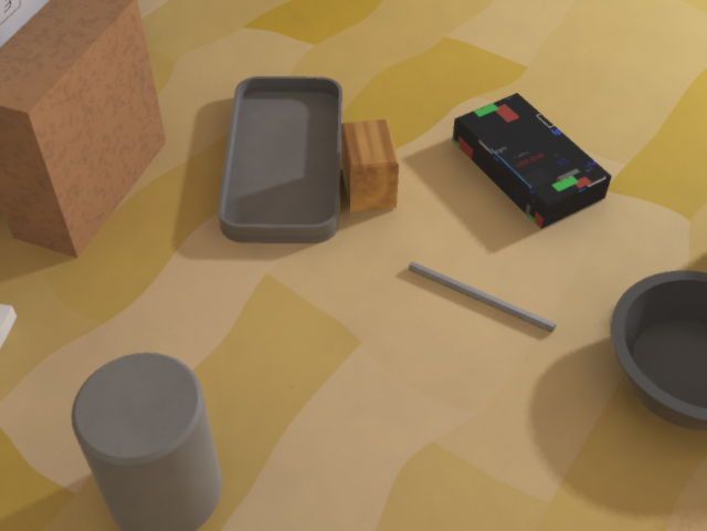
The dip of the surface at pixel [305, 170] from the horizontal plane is 0 degrees.
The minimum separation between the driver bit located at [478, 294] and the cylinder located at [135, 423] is 11 cm.
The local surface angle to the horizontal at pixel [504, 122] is 0 degrees.
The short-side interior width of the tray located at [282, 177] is 5 cm.
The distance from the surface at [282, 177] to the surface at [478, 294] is 10 cm.
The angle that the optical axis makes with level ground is 49 degrees.
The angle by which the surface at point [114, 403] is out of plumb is 90 degrees.
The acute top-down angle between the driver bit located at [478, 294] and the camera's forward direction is 60 degrees.
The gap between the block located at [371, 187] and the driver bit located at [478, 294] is 3 cm.
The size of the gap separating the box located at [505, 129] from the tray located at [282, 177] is 5 cm.
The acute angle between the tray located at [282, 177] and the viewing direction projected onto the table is 0 degrees.
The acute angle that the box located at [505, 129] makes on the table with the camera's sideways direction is 59 degrees.
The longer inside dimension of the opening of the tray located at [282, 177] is 9 cm.
